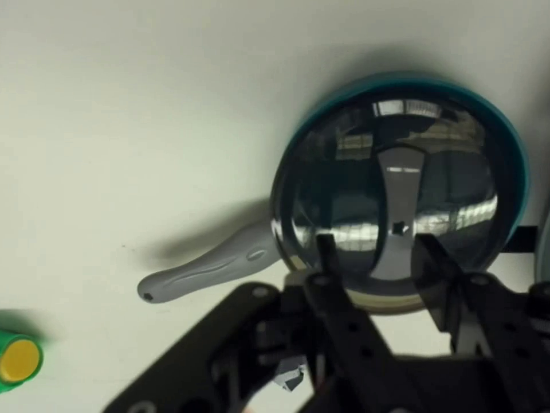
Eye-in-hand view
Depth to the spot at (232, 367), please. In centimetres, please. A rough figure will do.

10 centimetres, roughly.

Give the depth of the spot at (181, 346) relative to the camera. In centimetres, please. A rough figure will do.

10 centimetres.

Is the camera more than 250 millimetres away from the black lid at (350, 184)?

No

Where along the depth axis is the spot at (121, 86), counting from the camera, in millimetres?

It's about 217 millimetres away.

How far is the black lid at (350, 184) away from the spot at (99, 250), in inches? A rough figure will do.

Close to 7 inches.

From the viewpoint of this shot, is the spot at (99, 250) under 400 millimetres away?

Yes

